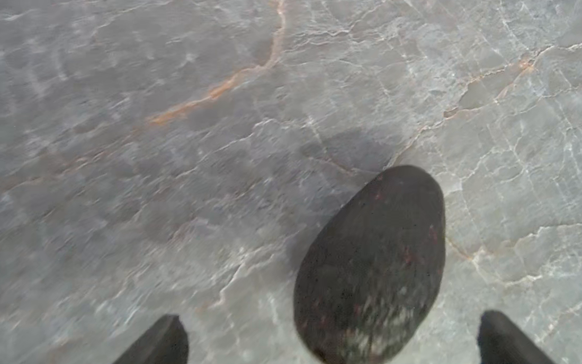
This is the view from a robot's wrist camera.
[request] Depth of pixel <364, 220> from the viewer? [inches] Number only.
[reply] 6.1
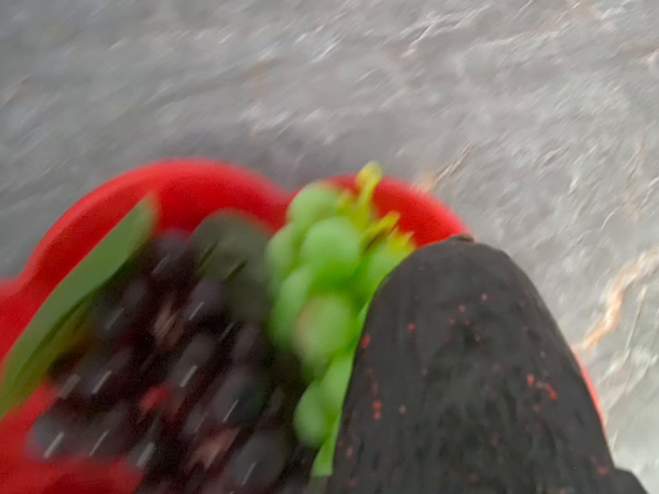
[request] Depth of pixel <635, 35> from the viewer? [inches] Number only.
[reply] 9.3
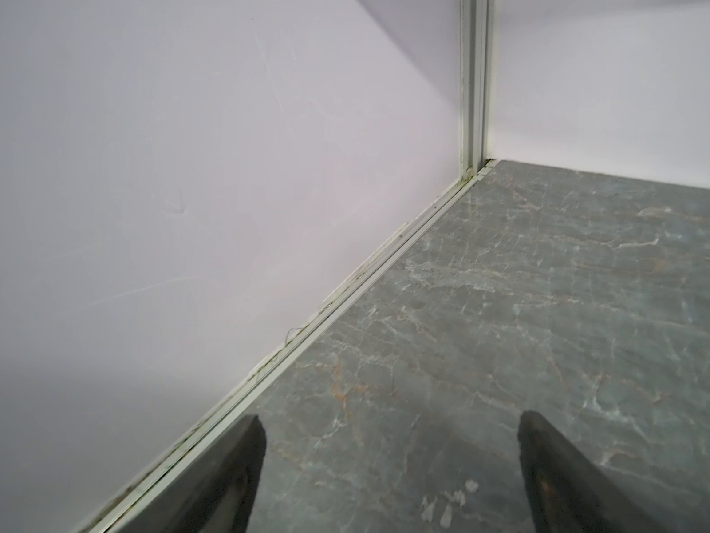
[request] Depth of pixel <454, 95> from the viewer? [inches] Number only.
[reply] 16.9
